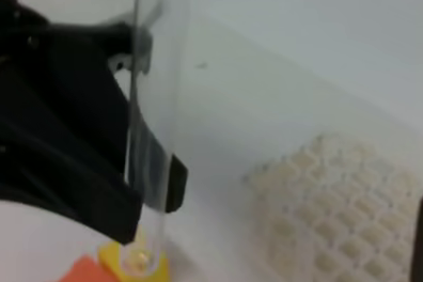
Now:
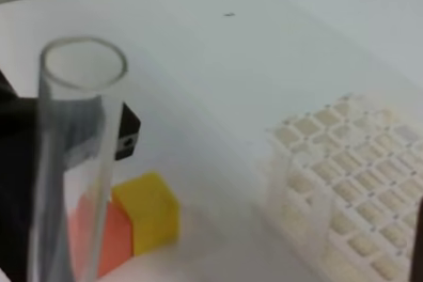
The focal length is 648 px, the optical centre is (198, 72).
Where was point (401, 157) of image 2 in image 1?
[377, 191]
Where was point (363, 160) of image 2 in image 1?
[342, 198]
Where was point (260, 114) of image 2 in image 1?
[238, 161]
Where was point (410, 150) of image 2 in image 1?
[386, 182]
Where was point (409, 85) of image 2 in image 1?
[380, 117]
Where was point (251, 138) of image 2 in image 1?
[232, 185]
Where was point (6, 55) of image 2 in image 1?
out of view
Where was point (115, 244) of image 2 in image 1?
out of view
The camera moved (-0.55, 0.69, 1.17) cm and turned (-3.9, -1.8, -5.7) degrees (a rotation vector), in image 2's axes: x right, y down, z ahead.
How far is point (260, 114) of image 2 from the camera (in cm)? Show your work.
Match in image 1: (238, 161)
Lens distortion: small
Without the rotation = (238, 161) rotated by (3.9, 1.8, 5.7) degrees = (251, 121)
Parallax in x = 251 - 260 = -9 px, too small to triangulate
Depth ~ 56.0 cm
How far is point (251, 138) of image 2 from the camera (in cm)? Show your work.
Match in image 1: (232, 185)
Lens distortion: small
Without the rotation = (232, 185) rotated by (3.9, 1.8, 5.7) degrees = (243, 144)
Parallax in x = 243 - 251 = -8 px, too small to triangulate
Depth ~ 53.4 cm
